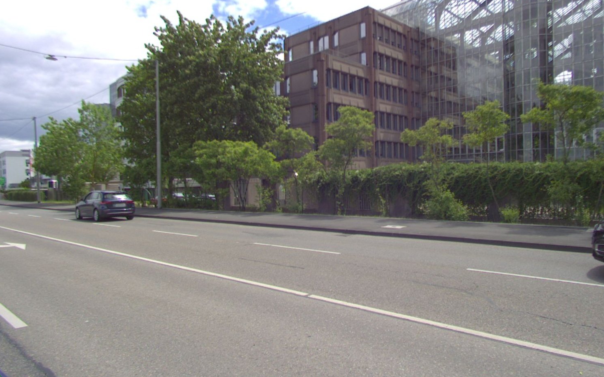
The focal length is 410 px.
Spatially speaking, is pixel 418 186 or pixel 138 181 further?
pixel 138 181

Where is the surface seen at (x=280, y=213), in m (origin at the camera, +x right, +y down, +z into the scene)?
(-1.04, 1.27, 21.00)

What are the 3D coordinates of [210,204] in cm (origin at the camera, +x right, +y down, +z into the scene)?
(-673, 115, 3073)

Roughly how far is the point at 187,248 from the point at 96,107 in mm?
38898

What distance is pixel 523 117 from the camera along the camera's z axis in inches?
520

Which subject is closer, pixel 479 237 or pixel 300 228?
pixel 479 237

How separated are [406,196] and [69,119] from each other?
38595 mm

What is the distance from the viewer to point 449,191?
14853 millimetres

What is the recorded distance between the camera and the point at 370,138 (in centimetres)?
1713

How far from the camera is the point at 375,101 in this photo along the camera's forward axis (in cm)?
4157

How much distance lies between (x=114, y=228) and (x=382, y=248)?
11971mm

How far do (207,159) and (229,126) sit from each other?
129 inches

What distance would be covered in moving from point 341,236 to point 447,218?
4796 millimetres

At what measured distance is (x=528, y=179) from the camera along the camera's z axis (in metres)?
14.7

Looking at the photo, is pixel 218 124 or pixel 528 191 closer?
pixel 528 191

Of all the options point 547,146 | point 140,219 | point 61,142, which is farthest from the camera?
point 61,142

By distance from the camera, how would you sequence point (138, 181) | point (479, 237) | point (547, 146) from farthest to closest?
point (547, 146) → point (138, 181) → point (479, 237)

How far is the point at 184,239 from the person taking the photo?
13.0 meters

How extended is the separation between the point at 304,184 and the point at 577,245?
1307cm

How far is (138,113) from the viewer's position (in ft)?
127

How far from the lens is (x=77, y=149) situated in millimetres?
41369

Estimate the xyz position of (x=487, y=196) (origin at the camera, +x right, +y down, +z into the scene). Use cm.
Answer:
(735, 31, 1575)

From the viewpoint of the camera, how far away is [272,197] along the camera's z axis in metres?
25.3
